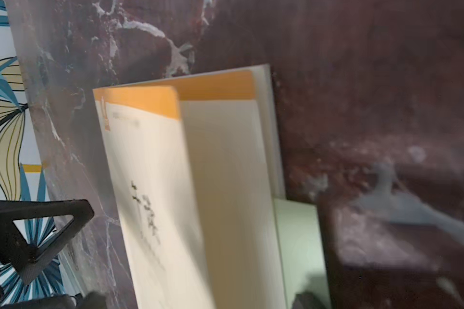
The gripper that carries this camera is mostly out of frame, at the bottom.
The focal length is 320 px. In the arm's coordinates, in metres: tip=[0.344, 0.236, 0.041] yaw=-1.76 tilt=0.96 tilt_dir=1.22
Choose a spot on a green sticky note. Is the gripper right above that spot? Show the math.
Green sticky note: at (296, 215)
Spot straight below the gripper: (263, 268)
Error right in the image ≈ 0.009 m
Error up in the image ≈ 0.024 m
Image right, in the arm's axes = (cos(yaw), sin(yaw)) = (cos(-1.76), sin(-1.76)) = (-0.188, -0.982)
Image up, in the arm's axes = (-sin(yaw), cos(yaw)) = (0.982, -0.188)
Move = error right × image right + error up × image up = 0.009 × (-0.188, -0.982) + 0.024 × (0.982, -0.188) = (0.022, -0.013) m
Goal = tip + move = (0.344, 0.236) + (0.022, -0.013) = (0.366, 0.223) m
Distance to move = √(0.022² + (-0.013)²) = 0.026 m
Lined up (within 0.02 m)? 0.026 ≥ 0.02, so no
